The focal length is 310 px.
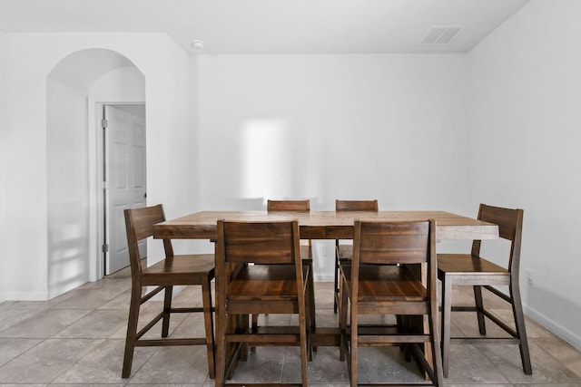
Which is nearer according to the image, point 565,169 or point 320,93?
point 565,169

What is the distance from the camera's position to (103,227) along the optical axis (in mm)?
3605

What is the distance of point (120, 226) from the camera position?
3.83 meters

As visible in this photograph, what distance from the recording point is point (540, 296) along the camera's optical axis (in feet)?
7.90

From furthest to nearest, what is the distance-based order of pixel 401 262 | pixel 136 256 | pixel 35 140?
pixel 35 140 > pixel 136 256 > pixel 401 262

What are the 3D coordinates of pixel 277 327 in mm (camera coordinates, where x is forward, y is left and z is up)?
(2035, 87, -886)

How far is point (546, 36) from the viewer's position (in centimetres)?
232

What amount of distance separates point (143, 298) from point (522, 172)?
303cm

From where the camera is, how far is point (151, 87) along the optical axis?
117 inches

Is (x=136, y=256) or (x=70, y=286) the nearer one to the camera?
(x=136, y=256)

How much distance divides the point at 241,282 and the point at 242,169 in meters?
2.10

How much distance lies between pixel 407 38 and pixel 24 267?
4387 millimetres

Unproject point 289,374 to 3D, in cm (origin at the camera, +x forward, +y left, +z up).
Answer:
(177, 1, -104)

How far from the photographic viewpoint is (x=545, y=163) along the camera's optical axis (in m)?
2.36

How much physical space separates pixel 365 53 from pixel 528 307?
2924 mm

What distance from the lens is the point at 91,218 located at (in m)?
3.46

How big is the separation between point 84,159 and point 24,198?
69cm

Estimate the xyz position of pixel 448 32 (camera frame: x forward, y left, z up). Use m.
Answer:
(3.00, -1.53, 1.57)

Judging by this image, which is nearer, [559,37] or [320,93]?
[559,37]

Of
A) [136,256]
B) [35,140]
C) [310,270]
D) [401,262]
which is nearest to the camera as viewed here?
[401,262]

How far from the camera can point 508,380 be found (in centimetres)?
169

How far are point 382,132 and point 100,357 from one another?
3256mm

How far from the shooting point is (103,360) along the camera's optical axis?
1.92 meters
